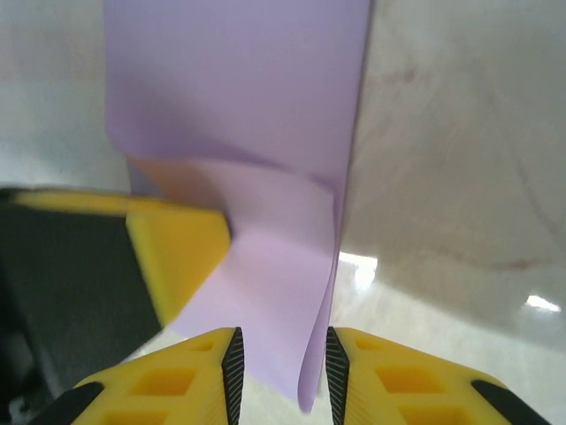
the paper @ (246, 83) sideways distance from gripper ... left 12 millimetres
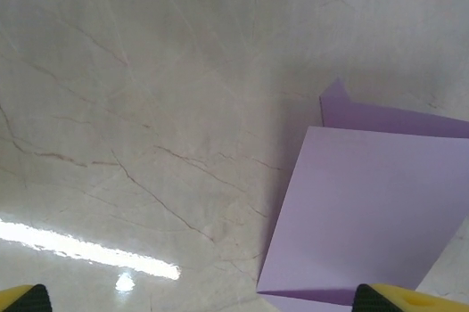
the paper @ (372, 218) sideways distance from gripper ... right 82 millimetres
